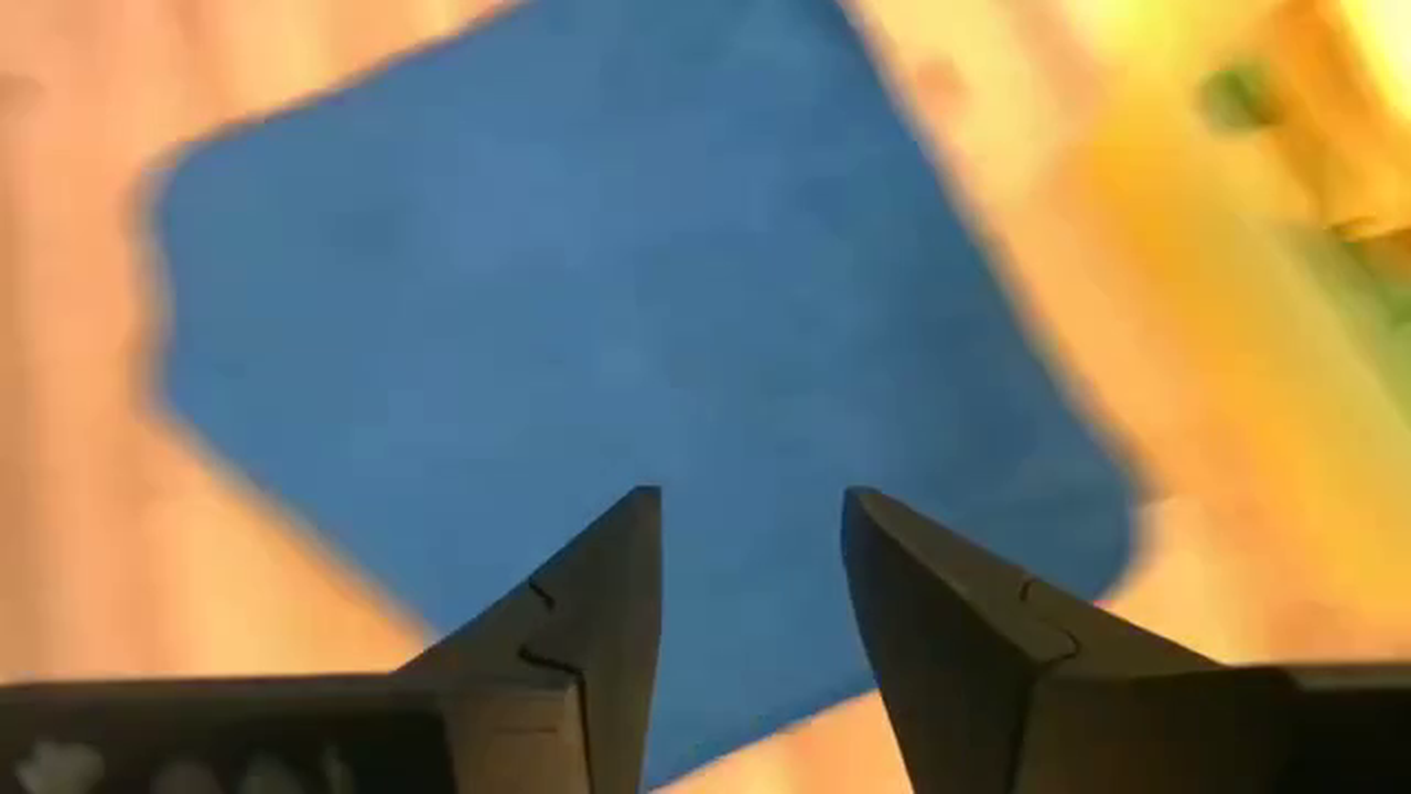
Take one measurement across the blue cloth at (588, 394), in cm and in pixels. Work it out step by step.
True span ≈ 24.0 cm
Endpoints: (304, 518), (966, 230)
Span in pixels = √((966 - 304)² + (518 - 230)²) = 722 px
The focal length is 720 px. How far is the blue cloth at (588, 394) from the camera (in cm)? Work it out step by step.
Distance from the camera = focal length × true span / span in pixels = 720 × 24.0 / 722 = 23.9 cm
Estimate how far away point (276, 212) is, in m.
0.274
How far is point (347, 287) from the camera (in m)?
0.261
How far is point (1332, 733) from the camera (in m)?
0.036
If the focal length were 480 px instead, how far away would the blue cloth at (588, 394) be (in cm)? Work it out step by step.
Distance from the camera = focal length × true span / span in pixels = 480 × 24.0 / 722 = 16.0 cm
